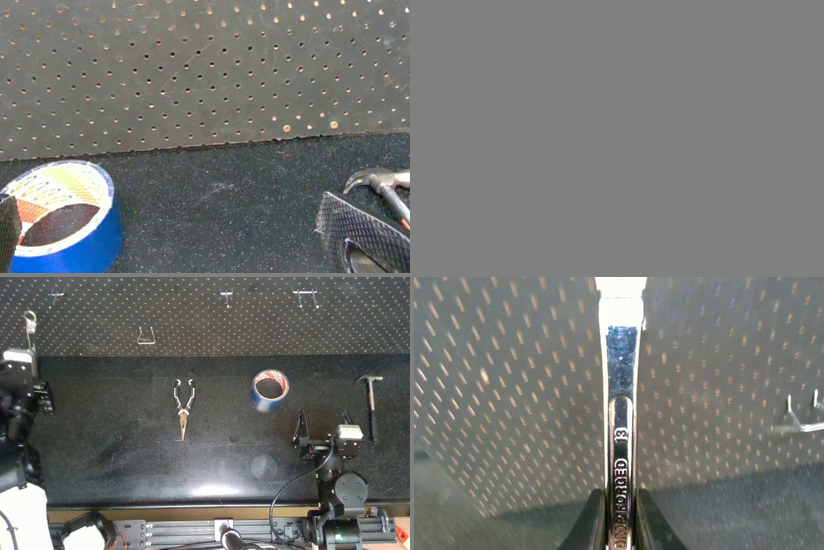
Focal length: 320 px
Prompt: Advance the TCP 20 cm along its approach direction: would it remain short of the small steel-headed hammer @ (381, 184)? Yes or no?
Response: No

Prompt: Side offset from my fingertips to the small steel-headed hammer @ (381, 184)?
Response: The horizontal offset in the image from the tool tip to the small steel-headed hammer @ (381, 184) is 18.0 cm right.

